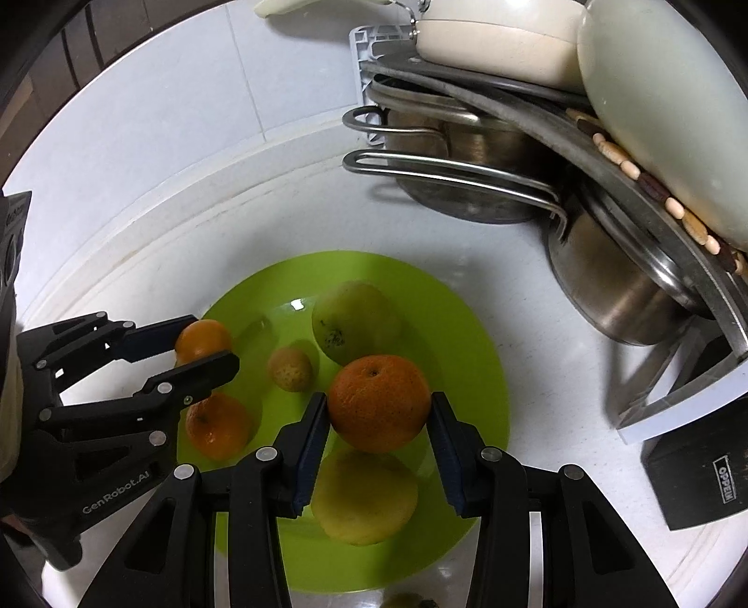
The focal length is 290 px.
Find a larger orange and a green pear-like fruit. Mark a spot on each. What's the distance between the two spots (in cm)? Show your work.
Larger orange: pixel (379, 402), depth ≈ 9.8 cm
Green pear-like fruit: pixel (353, 321), depth ≈ 14.3 cm
Difference across the image ≈ 3.1 cm
Depth difference = 14.3 - 9.8 = 4.5 cm
Straight-line distance = √(difference across the image² + depth difference²) = √(3.1² + 4.5²) = 5.5 cm
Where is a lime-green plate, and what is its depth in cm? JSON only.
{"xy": [468, 328], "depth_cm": 16.6}
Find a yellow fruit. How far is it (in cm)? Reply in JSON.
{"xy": [365, 496], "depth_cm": 9.9}
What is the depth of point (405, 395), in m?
0.100
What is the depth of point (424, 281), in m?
0.185
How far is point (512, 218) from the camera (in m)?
0.229
